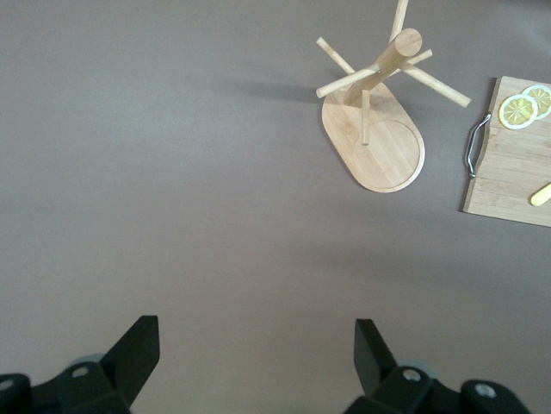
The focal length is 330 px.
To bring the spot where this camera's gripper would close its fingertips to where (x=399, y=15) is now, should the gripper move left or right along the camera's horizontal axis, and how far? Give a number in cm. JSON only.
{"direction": "right", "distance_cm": 13.1}

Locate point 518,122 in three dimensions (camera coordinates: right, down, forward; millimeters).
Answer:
(413, -152, 567)

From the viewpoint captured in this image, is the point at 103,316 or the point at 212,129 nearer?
the point at 212,129

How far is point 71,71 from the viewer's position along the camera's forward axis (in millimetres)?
588

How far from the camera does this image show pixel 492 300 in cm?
63.7

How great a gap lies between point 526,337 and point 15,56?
1084mm

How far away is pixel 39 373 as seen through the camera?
0.68m

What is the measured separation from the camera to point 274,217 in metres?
0.62

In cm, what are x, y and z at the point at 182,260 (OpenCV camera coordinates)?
(-18.3, 9.4, 63.6)

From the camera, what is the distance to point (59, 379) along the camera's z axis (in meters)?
0.10

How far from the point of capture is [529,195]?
59.0cm

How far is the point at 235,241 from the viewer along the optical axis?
0.63 meters

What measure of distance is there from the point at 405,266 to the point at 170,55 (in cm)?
57.3

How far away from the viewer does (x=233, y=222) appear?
2.046 ft

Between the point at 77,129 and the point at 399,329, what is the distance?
71.4 centimetres

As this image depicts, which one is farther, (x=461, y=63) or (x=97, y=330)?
(x=97, y=330)

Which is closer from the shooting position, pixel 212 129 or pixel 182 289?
pixel 212 129

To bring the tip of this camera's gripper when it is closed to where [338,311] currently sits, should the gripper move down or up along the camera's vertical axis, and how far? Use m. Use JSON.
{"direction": "down", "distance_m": 0.133}

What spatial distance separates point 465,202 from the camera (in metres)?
0.60

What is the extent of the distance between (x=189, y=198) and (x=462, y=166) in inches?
19.75

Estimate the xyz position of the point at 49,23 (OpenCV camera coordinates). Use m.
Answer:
(-0.399, -0.325, 0.577)

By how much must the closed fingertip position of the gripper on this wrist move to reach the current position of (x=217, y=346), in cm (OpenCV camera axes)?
(-11.1, 20.7, 49.7)

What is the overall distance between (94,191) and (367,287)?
0.55m

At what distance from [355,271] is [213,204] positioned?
0.968 feet

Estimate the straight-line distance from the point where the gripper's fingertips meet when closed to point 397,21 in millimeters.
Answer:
329
